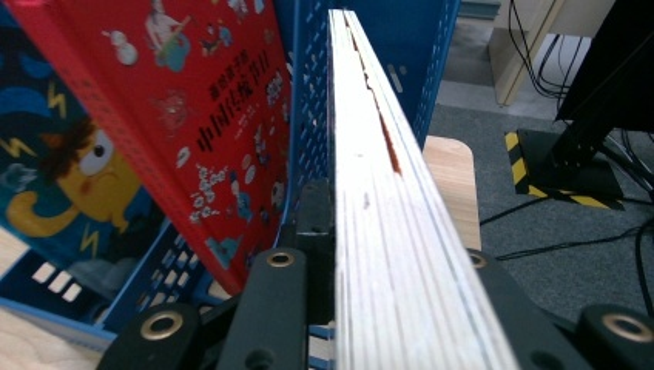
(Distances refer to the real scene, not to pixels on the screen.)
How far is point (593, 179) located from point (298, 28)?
1.38 meters

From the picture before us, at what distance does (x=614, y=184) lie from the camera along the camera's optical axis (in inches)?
45.79

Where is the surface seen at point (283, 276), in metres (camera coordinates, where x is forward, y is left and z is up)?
(0.071, 0.009, -0.020)

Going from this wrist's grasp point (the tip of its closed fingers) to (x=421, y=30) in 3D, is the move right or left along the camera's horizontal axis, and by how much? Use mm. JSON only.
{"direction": "right", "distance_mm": 68}

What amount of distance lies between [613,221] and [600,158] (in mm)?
284

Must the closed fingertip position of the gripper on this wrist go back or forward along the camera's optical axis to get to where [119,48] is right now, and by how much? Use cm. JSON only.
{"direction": "forward", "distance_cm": 2.5}

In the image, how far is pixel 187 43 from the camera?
0.578ft

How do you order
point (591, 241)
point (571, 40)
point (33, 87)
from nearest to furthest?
point (33, 87)
point (591, 241)
point (571, 40)

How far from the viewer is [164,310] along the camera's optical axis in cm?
6.5

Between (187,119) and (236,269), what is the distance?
118 mm

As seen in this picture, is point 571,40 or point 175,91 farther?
point 571,40

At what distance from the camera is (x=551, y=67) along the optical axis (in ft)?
4.90

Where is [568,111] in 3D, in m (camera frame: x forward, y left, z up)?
(1.222, -0.893, 0.270)

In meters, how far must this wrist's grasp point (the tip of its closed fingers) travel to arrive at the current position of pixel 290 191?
0.14

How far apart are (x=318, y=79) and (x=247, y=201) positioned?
10.7 cm

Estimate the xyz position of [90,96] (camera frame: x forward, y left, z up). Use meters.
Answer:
(0.138, 0.098, 0.037)

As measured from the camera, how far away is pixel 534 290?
94.3 cm

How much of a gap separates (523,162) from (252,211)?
1.28 metres

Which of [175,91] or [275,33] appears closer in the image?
[175,91]

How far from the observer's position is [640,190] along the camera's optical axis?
3.863 feet

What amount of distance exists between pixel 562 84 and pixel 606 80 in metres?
0.53

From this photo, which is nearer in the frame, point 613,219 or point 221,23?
point 221,23

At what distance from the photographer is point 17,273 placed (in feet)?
0.74

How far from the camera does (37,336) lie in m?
0.28

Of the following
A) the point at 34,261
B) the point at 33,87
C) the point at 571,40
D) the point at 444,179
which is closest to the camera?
the point at 33,87

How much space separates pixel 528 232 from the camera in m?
1.07

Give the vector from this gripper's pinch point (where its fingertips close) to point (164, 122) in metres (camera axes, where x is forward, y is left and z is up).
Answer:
(0.053, 0.089, 0.038)
